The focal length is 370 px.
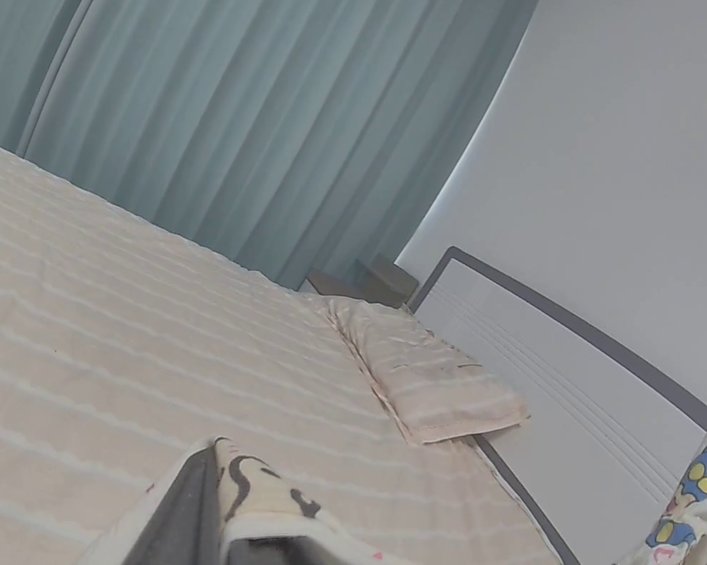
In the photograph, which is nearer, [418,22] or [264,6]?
[264,6]

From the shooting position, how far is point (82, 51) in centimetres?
96.3

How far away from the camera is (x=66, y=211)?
731 millimetres

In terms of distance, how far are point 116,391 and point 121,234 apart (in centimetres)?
60.0

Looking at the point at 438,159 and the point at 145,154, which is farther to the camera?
the point at 438,159

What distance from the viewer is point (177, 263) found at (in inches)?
35.70

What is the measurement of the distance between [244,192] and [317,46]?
670mm

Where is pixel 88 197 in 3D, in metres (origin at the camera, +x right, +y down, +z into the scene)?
(-0.788, -0.264, 0.906)

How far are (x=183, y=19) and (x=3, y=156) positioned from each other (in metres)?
0.836

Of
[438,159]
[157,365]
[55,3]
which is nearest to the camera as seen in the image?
[157,365]

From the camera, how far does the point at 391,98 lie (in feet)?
5.076

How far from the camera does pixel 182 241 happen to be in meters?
1.091

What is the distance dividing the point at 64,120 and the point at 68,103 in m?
0.070

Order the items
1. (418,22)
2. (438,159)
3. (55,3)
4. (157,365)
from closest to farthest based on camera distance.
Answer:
(157,365), (55,3), (418,22), (438,159)

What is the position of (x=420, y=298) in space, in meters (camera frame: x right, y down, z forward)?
(0.275, 0.065, 1.563)

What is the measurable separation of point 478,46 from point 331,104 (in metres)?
0.798

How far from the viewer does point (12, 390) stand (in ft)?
0.906

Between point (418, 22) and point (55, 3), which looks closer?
point (55, 3)

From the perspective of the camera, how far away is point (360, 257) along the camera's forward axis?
6.072 feet

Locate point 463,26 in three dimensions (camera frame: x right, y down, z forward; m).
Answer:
(0.582, -1.136, 1.534)

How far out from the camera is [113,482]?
0.954 feet

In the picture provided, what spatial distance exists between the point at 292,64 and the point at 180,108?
1.574 ft

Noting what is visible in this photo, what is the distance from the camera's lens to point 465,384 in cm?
100.4
